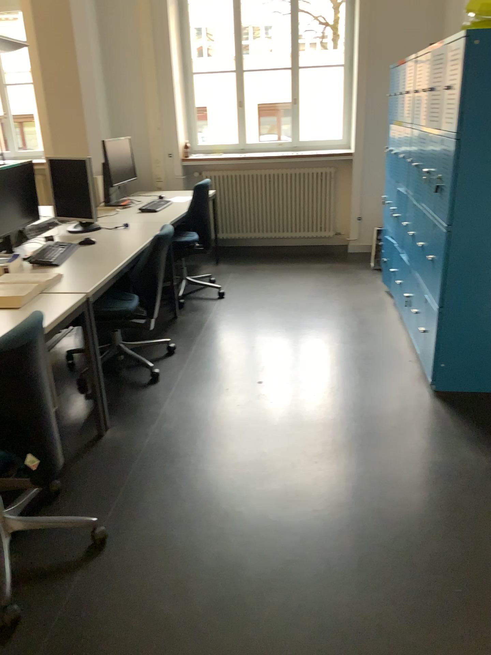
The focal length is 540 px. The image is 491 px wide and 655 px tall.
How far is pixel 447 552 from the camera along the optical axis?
74.6 inches

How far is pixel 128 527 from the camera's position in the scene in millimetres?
2068

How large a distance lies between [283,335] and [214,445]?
134 centimetres

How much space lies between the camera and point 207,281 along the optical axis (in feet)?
15.8

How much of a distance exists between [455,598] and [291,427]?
44.0 inches

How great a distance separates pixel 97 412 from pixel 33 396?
1078 millimetres

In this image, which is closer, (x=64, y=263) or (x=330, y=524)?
(x=330, y=524)

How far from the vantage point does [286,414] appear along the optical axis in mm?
2797

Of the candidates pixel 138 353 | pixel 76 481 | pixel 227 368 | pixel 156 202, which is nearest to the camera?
pixel 76 481

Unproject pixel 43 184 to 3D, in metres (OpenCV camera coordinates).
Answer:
(-1.35, -0.91, 3.65)

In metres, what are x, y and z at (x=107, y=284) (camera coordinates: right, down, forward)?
(-0.70, -0.19, 2.78)

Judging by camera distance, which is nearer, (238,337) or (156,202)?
(238,337)

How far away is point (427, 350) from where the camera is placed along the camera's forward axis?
2926mm

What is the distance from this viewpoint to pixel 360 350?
3.48 meters

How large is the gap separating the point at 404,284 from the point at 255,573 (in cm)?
214

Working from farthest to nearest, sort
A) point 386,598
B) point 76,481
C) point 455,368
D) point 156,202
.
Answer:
1. point 156,202
2. point 455,368
3. point 76,481
4. point 386,598

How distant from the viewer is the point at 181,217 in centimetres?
466

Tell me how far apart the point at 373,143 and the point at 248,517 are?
3834mm

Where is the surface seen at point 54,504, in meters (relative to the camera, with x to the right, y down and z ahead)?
(-0.76, 0.73, 2.17)

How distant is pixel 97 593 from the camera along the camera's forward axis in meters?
1.79

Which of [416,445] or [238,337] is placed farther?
[238,337]

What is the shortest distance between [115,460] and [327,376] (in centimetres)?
131

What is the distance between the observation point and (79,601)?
177 centimetres
